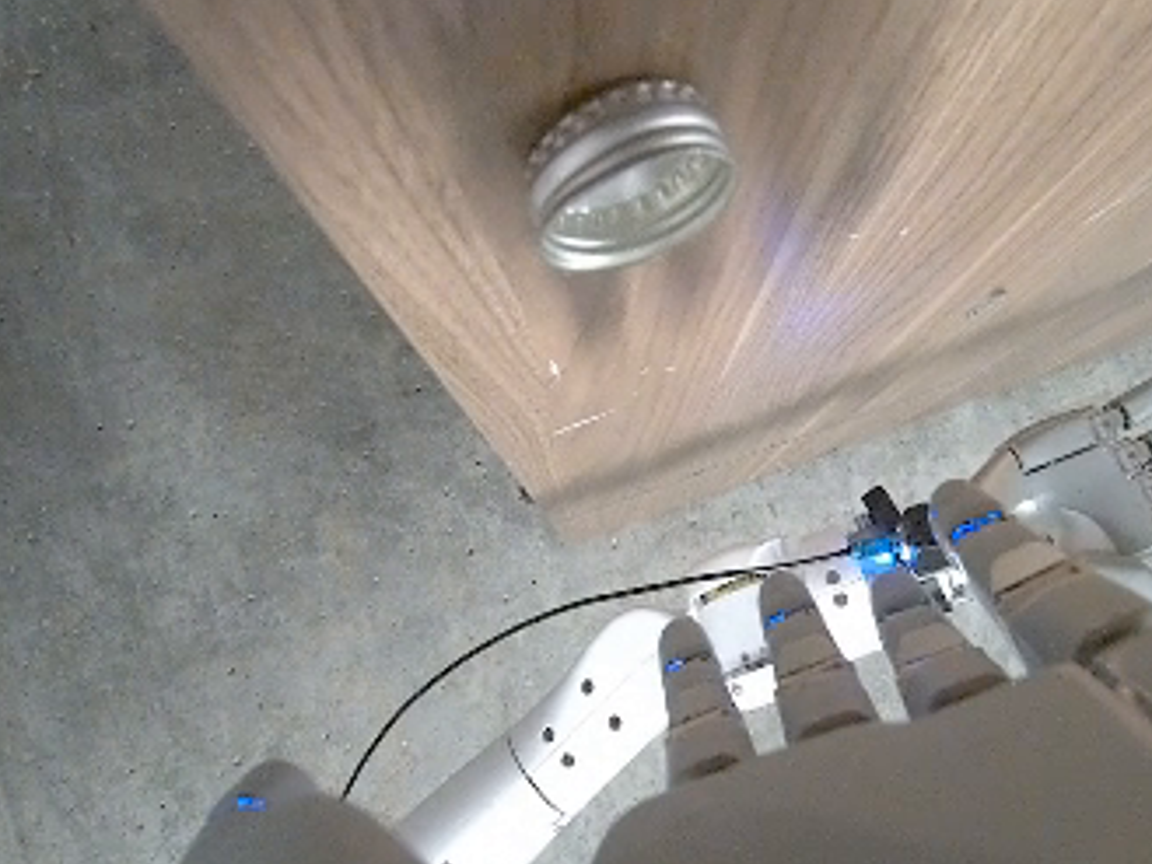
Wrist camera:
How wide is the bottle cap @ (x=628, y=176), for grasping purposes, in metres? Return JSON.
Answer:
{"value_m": 0.034}
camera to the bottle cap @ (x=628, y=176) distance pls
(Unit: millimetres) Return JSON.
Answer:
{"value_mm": 129}
